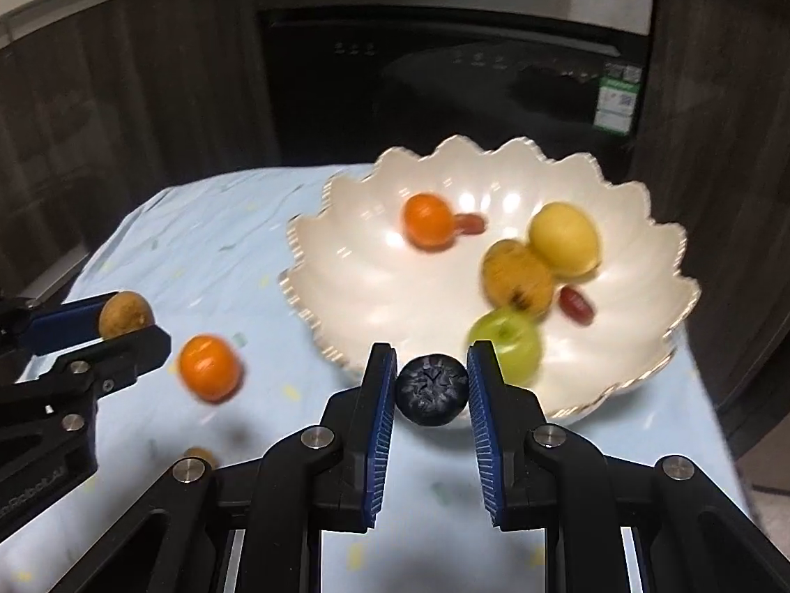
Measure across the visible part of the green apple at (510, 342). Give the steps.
Actual size ~ 4.4 cm
Edge pixels: (483, 316), (537, 368)
Apparent size = sqrt((537 - 483)**2 + (368 - 316)**2) = 75 px
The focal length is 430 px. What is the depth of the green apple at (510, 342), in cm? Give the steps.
Distance = focal length * actual size / apparent size = 430 * 4.4 / 75 = 25.2 cm
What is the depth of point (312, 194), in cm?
44.9
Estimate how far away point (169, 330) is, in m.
0.30
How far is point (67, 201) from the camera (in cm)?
43.5
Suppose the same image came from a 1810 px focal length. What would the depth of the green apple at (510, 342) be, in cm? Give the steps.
Distance = focal length * actual size / apparent size = 1810 * 4.4 / 75 = 106.2 cm
